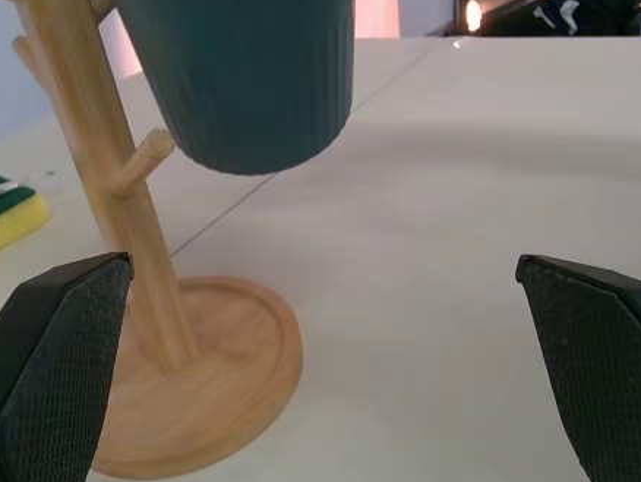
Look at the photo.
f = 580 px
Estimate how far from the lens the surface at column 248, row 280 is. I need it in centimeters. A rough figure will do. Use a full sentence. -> The depth of the surface at column 248, row 280 is 33 cm.
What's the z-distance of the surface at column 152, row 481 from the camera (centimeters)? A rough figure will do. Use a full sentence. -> The estimated depth of the surface at column 152, row 481 from the camera is 24 cm.
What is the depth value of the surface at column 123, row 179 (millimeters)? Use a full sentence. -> The range from the camera to the surface at column 123, row 179 is 226 mm.
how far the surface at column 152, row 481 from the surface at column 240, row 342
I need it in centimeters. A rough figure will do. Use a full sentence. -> The Euclidean distance from the surface at column 152, row 481 to the surface at column 240, row 342 measures 8 cm.
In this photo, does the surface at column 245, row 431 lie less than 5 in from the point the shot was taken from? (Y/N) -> N
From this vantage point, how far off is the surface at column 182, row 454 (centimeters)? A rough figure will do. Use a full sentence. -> From the lens, the surface at column 182, row 454 is about 24 cm away.
